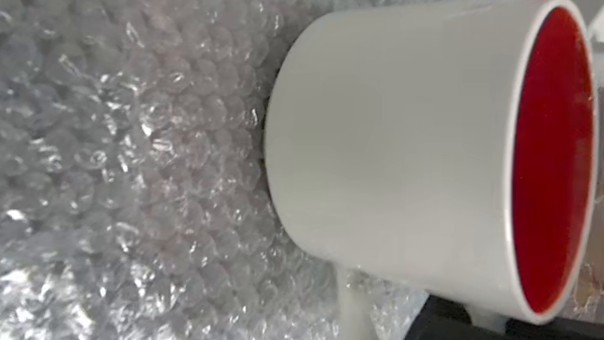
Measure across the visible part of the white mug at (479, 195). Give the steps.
Real span ≈ 10.7 cm
Endpoints: (276, 209), (594, 188)
Apparent span = √((594 − 276)² + (209 − 188)²) = 319 px
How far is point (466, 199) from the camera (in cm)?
14.3
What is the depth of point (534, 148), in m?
0.201
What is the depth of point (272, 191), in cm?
18.8
